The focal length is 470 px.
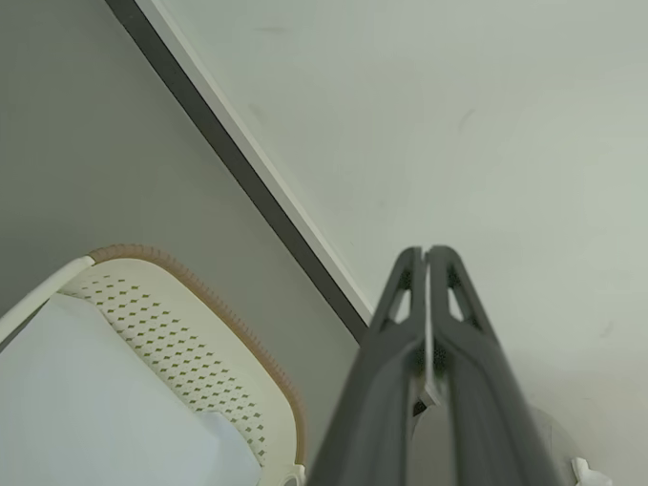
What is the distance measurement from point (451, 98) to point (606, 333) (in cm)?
46.7

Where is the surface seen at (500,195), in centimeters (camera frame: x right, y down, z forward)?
(24.9, -6.8, 62.8)

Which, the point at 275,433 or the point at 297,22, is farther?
the point at 297,22

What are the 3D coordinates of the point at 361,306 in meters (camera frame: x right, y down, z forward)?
(0.067, 0.110, 0.827)

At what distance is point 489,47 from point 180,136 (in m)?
0.442

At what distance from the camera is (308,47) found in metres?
0.606

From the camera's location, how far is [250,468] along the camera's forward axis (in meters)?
0.515

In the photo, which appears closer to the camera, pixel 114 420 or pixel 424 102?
pixel 114 420

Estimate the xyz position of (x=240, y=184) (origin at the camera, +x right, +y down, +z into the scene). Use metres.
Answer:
(-0.127, -0.093, 0.767)

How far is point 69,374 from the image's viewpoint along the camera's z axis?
428 mm

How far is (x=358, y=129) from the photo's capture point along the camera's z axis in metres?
0.648

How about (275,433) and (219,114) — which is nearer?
(275,433)

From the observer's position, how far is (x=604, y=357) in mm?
727

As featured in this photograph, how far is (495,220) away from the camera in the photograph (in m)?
0.654

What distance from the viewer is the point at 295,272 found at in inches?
32.01

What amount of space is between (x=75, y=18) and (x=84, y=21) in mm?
11

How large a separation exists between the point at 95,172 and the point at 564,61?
56.4cm

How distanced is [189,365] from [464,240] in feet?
1.343

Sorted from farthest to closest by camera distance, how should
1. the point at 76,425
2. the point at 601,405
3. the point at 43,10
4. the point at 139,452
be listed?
the point at 601,405, the point at 43,10, the point at 139,452, the point at 76,425

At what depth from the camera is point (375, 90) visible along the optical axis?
607mm

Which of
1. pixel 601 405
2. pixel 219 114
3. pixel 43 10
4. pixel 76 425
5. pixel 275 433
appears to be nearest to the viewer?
pixel 76 425

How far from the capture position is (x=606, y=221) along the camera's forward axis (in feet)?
1.950

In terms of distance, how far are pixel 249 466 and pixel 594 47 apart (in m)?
0.603
